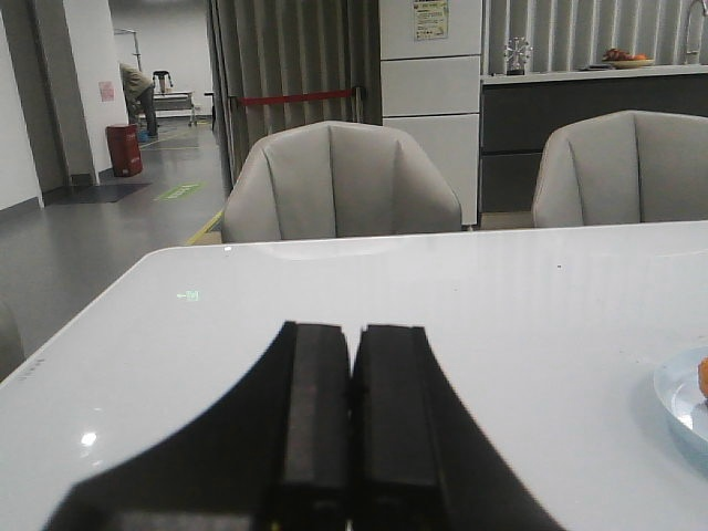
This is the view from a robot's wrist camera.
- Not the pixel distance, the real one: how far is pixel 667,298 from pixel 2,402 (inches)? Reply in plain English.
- The distance separating pixel 667,298 and pixel 2,402 is roughly 27.4 inches.
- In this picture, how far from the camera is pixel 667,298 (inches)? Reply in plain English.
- Pixel 667,298 sits 24.9 inches from the camera.
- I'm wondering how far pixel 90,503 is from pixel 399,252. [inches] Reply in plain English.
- The real-world distance between pixel 399,252 and pixel 90,503 is approximately 30.6 inches.
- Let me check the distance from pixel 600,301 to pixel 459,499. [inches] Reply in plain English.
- The direct distance between pixel 600,301 and pixel 459,499 works out to 24.7 inches.
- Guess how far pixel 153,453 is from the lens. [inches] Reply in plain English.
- Pixel 153,453 is at a depth of 2.9 inches.
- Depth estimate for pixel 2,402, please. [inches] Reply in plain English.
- The camera depth at pixel 2,402 is 19.2 inches.
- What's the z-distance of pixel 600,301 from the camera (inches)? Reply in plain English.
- Pixel 600,301 is at a depth of 24.9 inches.
